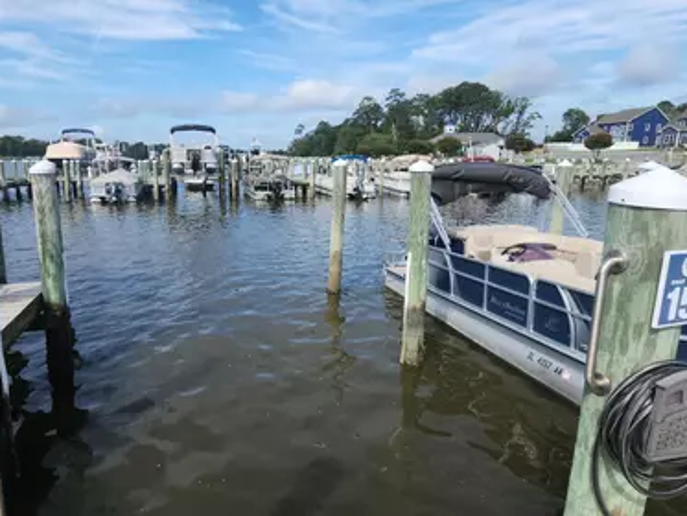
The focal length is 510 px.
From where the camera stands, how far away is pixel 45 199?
6.36 m

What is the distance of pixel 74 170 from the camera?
113ft

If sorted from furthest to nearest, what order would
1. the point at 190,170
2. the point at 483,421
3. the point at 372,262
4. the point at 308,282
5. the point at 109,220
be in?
1. the point at 190,170
2. the point at 109,220
3. the point at 372,262
4. the point at 308,282
5. the point at 483,421

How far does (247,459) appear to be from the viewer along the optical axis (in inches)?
211

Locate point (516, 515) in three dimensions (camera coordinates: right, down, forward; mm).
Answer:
(1552, 2336, 4783)

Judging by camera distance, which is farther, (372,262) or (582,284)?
(372,262)

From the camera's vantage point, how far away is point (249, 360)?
793cm

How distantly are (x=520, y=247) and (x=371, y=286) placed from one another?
422cm

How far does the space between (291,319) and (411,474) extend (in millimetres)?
4995

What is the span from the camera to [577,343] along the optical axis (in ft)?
21.1

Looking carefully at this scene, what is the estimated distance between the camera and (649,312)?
2588 millimetres

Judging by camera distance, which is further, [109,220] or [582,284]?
[109,220]

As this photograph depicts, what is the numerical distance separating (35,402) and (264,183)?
2953cm

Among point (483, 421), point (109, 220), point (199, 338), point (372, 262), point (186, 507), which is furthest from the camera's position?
point (109, 220)

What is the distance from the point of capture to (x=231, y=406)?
255 inches

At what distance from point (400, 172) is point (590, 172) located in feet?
63.7

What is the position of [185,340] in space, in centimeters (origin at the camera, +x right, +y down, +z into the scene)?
(-278, 143, 862)

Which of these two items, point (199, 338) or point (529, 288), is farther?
point (199, 338)

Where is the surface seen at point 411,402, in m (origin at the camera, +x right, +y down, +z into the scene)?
(0.87, 1.90, 6.80)

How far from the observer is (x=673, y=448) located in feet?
8.93

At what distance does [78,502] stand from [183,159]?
1671 inches

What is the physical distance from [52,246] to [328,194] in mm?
31567

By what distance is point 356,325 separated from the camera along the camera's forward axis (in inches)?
380
